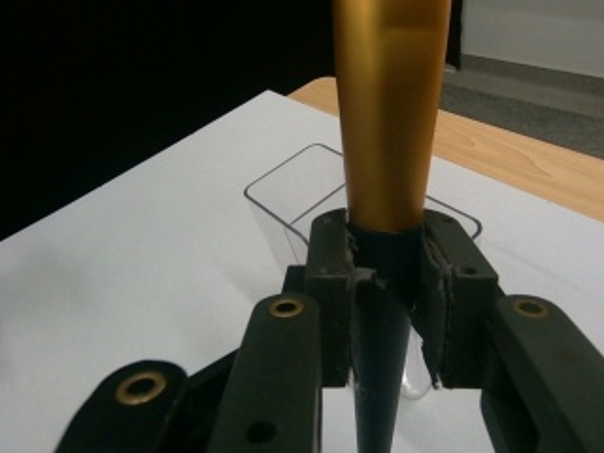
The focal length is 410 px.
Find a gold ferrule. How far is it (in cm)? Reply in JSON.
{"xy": [389, 31], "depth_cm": 6.9}
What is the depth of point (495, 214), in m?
0.332
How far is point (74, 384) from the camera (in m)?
0.294
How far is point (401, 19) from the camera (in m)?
0.068
